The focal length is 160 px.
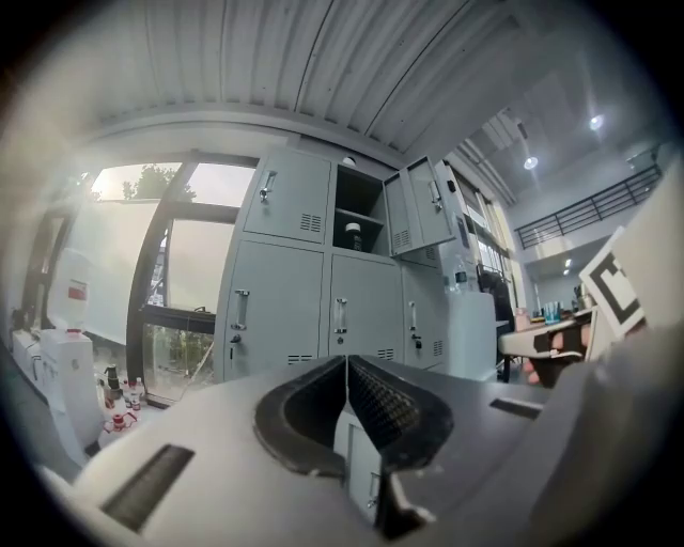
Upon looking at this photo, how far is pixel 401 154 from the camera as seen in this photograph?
137.4cm

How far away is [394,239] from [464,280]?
441 mm

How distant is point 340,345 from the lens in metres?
0.441

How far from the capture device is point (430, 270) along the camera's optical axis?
0.650m

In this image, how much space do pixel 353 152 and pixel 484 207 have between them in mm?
3136

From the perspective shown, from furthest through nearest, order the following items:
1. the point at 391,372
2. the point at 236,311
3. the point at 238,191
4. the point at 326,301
1. the point at 238,191
2. the point at 326,301
3. the point at 236,311
4. the point at 391,372

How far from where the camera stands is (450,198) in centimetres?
158.0

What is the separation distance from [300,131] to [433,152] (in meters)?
1.151

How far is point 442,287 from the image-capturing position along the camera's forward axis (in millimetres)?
661

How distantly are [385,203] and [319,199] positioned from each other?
0.309 m

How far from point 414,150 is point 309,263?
5.294 ft

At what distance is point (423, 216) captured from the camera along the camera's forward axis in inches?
20.23

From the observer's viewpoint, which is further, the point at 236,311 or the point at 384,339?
the point at 384,339

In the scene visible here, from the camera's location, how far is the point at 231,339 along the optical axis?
342mm

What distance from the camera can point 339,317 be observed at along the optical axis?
1.513 ft

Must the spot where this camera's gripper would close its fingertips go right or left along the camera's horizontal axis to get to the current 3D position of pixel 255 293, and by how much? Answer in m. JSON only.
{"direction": "left", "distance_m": 0.235}

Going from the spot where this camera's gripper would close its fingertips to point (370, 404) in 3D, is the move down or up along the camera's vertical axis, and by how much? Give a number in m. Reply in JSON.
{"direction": "down", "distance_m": 0.019}

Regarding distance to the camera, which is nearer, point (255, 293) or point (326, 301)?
point (255, 293)

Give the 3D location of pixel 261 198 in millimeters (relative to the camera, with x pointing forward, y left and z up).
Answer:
(458, 261, 257)

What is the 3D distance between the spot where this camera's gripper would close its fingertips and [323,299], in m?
0.353

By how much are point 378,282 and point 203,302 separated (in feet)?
3.819

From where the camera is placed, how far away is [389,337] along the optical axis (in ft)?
1.653

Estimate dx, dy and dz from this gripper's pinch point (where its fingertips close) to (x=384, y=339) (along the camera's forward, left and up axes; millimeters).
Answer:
(386, -128, -148)

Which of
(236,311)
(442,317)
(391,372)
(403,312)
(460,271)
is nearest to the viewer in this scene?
(391,372)

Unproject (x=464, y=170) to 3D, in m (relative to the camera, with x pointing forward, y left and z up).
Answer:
(2.295, -2.319, 2.044)

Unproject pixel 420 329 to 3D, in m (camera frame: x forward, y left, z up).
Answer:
(0.558, -0.295, -0.197)

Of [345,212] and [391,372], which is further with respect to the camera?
[345,212]
